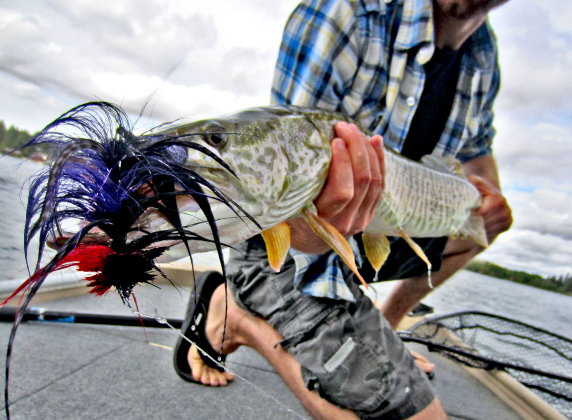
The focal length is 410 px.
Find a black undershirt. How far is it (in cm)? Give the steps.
Position in the image: (417, 149)
Edge pixels: (397, 278), (446, 50)
Size in pixels = √((446 - 397)² + (278 - 50)²) = 233 px
True size ≈ 58.8 cm
Distance = focal length × true size / size in pixels = 410 × 58.8 / 233 = 103.5 cm
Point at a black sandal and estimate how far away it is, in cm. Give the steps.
Position in the image: (198, 327)
Edge pixels: (188, 381), (208, 271)
Size in pixels = √((208 - 188)² + (381 - 271)²) = 112 px
True size ≈ 23.2 cm
Distance = focal length × true size / size in pixels = 410 × 23.2 / 112 = 84.9 cm
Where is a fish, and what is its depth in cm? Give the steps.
Position in the image: (299, 176)
Edge pixels: (162, 134), (476, 211)
Size in pixels = √((476 - 162)² + (211 - 134)²) = 323 px
True size ≈ 48.7 cm
Distance = focal length × true size / size in pixels = 410 × 48.7 / 323 = 61.8 cm
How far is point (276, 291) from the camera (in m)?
0.807
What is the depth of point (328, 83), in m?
0.822
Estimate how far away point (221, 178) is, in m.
0.497
